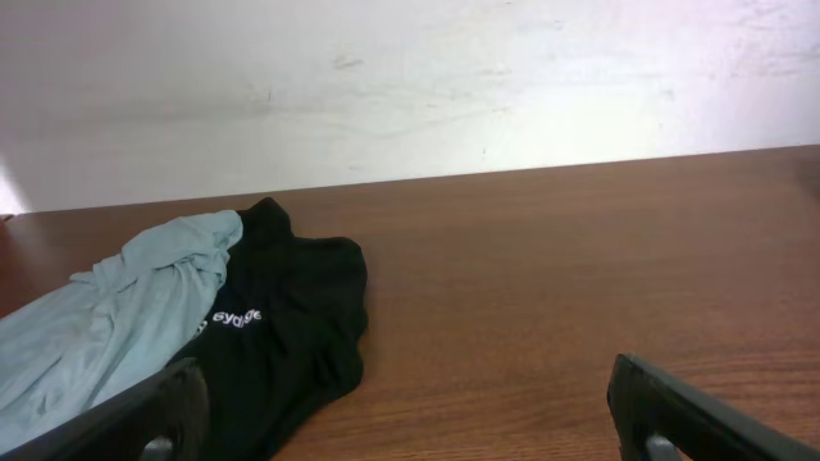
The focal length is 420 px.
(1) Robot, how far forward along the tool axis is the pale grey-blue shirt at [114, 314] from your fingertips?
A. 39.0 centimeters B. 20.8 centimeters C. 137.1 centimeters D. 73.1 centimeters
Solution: B
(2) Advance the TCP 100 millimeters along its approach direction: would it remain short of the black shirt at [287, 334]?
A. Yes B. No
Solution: A
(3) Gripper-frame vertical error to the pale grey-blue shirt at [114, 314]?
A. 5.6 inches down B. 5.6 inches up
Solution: A
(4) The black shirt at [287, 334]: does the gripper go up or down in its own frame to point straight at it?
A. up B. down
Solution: B
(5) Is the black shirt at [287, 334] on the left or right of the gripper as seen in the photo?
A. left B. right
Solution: A
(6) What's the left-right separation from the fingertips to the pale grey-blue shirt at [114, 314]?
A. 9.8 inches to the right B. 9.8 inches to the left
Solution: B
